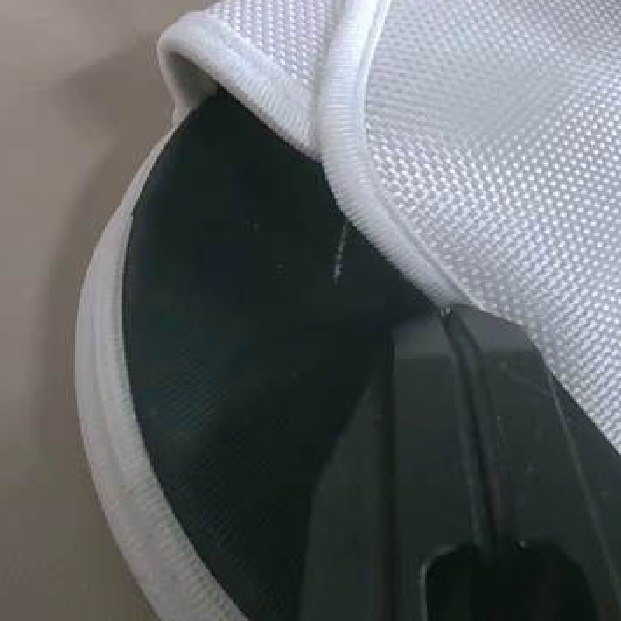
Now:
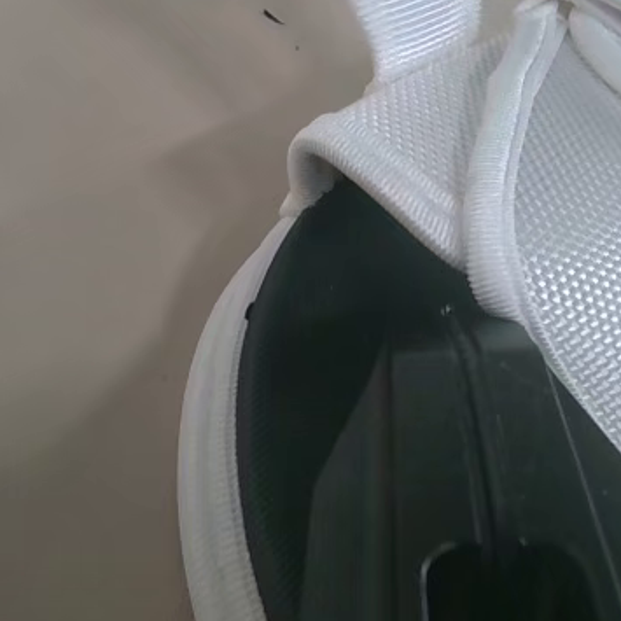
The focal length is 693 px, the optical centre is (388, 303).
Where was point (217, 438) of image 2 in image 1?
[108, 401]
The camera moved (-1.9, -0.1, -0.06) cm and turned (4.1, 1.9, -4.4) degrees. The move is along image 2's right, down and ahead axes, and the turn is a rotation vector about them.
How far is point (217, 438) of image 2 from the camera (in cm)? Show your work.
In image 1: (108, 401)
Lens distortion: small
Corrected for the turn = (108, 401) rotated by (-4.1, -1.9, 4.4) degrees = (69, 431)
Parallax in x = 69 − 217 = -148 px
Pixels from centre = 69 − 388 = -319 px
Depth = (focal length × move right − pixels from centre × move ahead) ÷ parallax = (693 × (-1.9) − (-319) × (-0.06)) ÷ (-148) = (-1316.7 − 19.14) ÷ (-148) = -1335.84 ÷ (-148) = 9.0 cm
